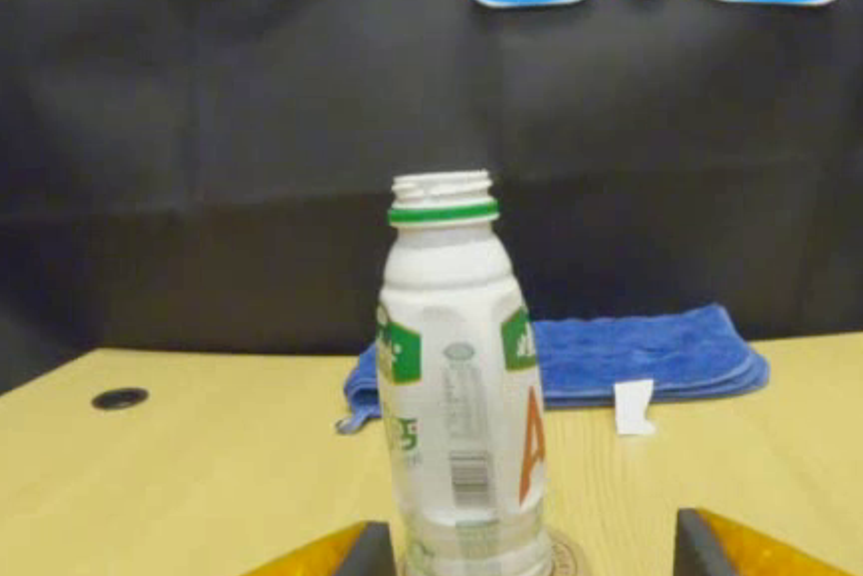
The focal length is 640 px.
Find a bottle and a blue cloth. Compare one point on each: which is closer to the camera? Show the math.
Bottle: pixel (462, 399), depth ≈ 20.9 cm
Blue cloth: pixel (684, 349), depth ≈ 52.3 cm
Compare the depths: 20.9 < 52.3
Answer: bottle
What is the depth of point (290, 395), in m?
0.520
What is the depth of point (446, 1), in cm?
56.8
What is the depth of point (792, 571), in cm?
10.4
